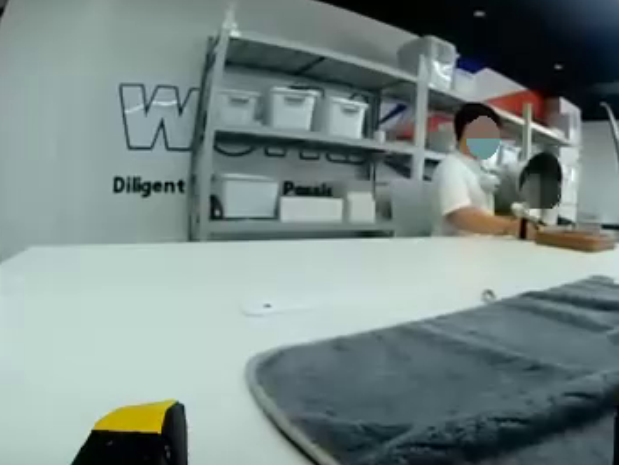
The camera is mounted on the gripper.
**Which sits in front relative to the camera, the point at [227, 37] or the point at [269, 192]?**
point at [227, 37]

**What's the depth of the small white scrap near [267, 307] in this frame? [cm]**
43.4

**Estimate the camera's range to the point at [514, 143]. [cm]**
374.8

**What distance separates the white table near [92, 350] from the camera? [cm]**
28.0

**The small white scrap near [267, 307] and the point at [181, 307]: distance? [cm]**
10.6

